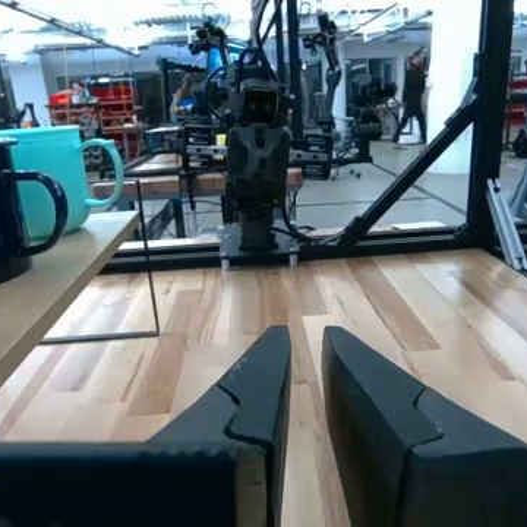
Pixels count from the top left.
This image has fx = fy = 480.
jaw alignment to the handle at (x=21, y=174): 176mm left, 6mm up
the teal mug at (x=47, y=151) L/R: left
